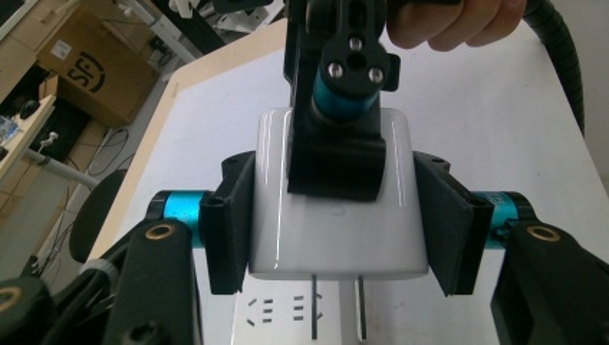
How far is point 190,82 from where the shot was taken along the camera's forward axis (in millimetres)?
585

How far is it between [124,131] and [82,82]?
1.338 ft

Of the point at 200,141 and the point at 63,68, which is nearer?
the point at 200,141

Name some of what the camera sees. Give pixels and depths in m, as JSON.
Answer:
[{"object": "white power strip", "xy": [287, 316], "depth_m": 0.211}, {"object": "white charger", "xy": [338, 236], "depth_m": 0.083}]

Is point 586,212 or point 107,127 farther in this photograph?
point 107,127

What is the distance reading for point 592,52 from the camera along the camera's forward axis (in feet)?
0.807

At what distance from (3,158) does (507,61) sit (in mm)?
1516

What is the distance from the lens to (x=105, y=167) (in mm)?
2159

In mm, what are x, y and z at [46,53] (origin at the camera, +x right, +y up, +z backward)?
(-1612, 740, -1932)

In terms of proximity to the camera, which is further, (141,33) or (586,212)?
(141,33)

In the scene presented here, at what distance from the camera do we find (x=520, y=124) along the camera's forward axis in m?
0.226

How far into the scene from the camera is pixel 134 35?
2467mm

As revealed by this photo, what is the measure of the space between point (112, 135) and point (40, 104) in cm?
119.5

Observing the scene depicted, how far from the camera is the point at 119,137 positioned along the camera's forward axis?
90.79 inches

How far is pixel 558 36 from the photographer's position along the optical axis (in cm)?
22.3

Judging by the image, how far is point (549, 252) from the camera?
0.203 ft

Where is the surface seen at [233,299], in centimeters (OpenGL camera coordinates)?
(-6.3, -11.3, -27.7)

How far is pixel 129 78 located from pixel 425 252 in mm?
2750
